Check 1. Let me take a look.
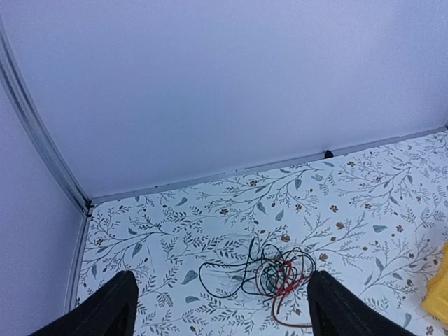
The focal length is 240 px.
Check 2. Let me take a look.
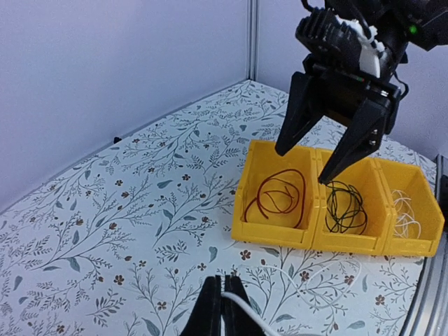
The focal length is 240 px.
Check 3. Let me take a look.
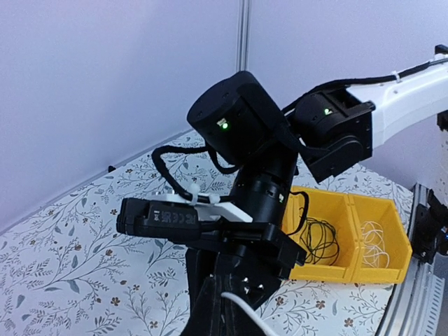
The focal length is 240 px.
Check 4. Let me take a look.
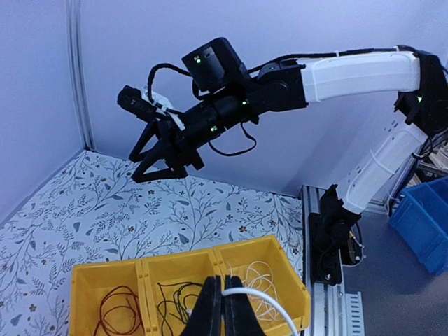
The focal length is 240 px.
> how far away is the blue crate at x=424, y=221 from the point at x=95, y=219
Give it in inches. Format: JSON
{"result_in": 31.5}
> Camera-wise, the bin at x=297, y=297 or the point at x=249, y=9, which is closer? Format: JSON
{"result": "bin at x=297, y=297"}
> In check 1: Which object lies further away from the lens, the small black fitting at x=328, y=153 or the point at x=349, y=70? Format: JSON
{"result": "small black fitting at x=328, y=153"}
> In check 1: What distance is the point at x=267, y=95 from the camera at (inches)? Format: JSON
{"result_in": 17.5}
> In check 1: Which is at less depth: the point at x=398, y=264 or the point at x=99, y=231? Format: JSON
{"result": "point at x=398, y=264"}
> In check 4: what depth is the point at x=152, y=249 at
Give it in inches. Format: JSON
{"result_in": 17.9}
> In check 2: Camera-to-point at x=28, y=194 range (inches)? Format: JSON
{"result_in": 17.8}
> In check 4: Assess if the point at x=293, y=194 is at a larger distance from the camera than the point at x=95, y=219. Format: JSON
{"result": true}
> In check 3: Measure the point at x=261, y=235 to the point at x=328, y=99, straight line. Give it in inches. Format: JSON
{"result_in": 6.0}
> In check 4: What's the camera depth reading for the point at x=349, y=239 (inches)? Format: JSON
{"result_in": 19.3}
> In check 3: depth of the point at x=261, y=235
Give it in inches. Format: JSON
{"result_in": 6.3}
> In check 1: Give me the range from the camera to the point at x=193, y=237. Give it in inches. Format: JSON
{"result_in": 16.3}
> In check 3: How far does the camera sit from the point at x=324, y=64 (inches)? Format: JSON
{"result_in": 26.1}
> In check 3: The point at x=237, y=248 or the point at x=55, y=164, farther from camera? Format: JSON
{"result": "point at x=55, y=164"}
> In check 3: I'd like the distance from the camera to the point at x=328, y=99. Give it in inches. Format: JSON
{"result_in": 8.7}
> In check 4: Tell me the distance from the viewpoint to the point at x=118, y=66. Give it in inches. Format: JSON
{"result_in": 23.4}
